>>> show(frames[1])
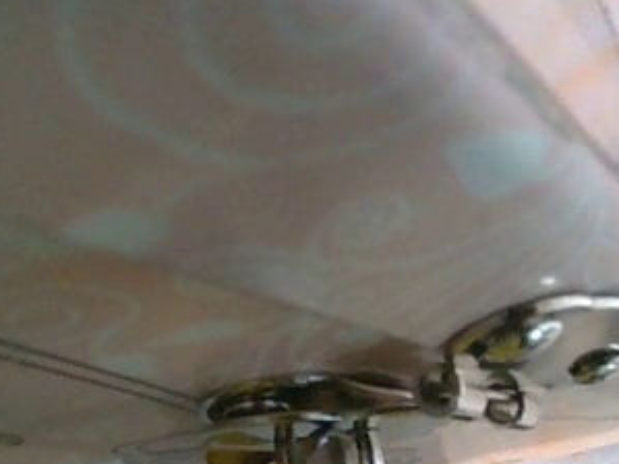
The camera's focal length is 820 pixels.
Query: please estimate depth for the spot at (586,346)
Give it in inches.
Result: 3.0 inches
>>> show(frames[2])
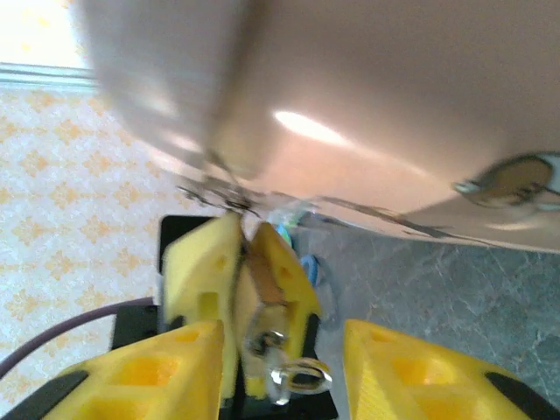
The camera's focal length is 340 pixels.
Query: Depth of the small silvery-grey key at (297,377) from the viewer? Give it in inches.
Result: 5.1 inches
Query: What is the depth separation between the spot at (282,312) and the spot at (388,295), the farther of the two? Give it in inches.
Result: 5.3 inches
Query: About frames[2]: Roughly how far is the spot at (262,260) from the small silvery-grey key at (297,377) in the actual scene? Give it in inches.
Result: 2.0 inches
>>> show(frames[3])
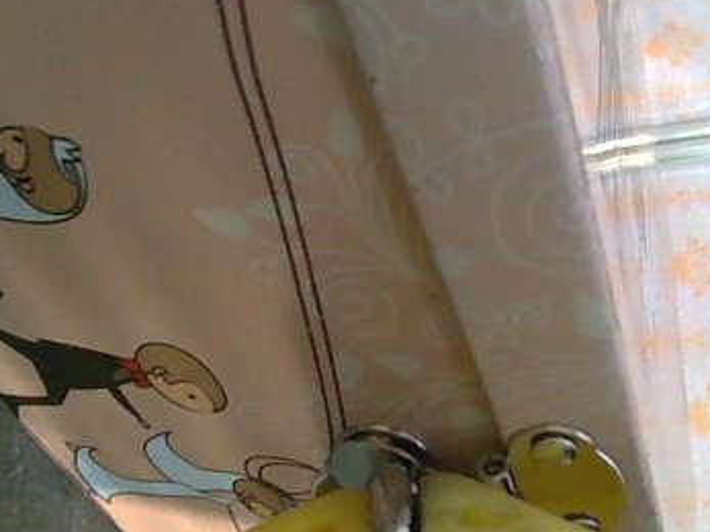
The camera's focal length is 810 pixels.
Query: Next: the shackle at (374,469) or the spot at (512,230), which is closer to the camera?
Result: the spot at (512,230)
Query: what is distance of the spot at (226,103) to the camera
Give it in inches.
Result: 2.9 inches
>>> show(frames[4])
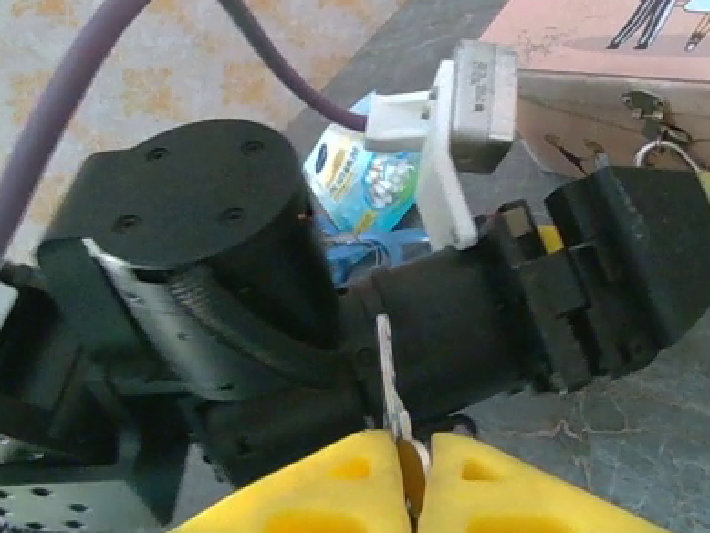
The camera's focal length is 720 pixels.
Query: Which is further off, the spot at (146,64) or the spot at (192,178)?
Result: the spot at (146,64)
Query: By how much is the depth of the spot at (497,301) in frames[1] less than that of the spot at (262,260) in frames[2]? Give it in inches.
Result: 1.9 inches
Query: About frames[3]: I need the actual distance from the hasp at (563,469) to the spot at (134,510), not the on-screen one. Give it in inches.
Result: 2.9 inches
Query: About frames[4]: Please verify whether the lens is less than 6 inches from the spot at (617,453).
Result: no
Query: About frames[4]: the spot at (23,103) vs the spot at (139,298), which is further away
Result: the spot at (23,103)
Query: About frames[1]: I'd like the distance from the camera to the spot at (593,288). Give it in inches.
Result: 2.7 inches
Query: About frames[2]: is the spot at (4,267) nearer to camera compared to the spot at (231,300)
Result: no
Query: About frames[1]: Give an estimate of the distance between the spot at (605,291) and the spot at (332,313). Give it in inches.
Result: 1.0 inches
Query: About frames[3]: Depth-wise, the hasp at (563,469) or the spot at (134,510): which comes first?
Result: the hasp at (563,469)
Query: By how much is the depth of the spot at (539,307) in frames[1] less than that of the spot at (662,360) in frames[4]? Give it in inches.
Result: 8.9 inches
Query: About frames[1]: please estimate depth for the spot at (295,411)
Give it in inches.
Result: 3.0 inches
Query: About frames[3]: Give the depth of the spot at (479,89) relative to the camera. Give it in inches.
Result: 2.6 inches
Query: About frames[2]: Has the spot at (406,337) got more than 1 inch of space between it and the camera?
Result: yes
